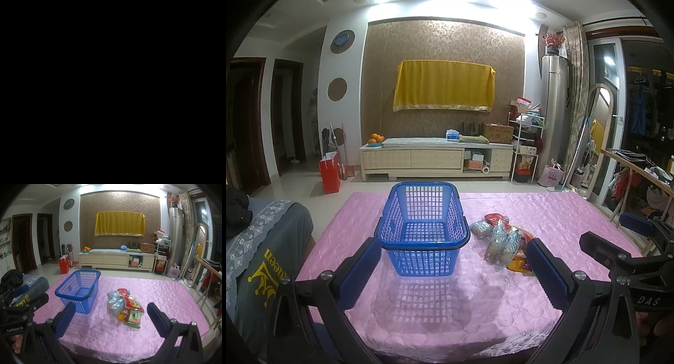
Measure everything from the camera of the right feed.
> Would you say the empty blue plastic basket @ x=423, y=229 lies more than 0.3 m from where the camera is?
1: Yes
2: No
1
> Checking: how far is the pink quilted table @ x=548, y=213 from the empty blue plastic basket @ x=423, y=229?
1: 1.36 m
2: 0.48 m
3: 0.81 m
2
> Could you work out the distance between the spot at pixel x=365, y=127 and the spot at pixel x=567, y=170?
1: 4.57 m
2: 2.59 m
2
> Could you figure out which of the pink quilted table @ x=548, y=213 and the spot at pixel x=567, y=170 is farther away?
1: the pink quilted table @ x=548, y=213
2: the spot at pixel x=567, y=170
2
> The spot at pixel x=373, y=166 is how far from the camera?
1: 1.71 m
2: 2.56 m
1
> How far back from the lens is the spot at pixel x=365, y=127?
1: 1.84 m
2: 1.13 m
1
